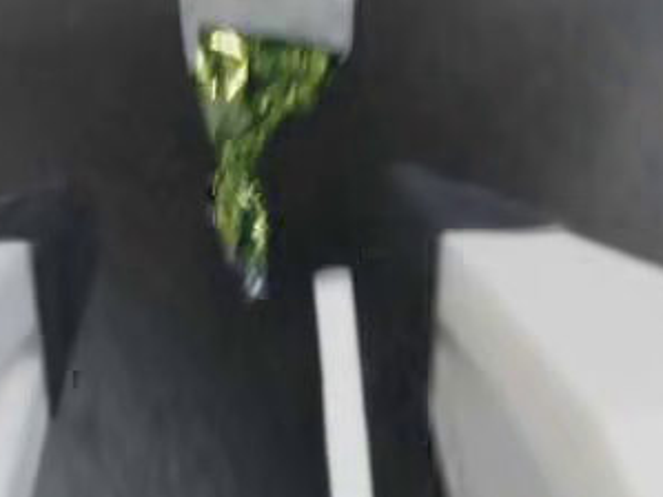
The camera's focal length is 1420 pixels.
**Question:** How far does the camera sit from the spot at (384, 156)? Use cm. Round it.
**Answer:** 38

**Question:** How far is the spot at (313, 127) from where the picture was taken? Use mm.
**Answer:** 382

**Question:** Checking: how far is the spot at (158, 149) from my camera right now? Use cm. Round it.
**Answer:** 38

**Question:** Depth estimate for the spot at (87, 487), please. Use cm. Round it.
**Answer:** 34

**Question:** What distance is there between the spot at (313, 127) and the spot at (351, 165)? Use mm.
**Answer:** 16

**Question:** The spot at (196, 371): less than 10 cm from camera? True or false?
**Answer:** False

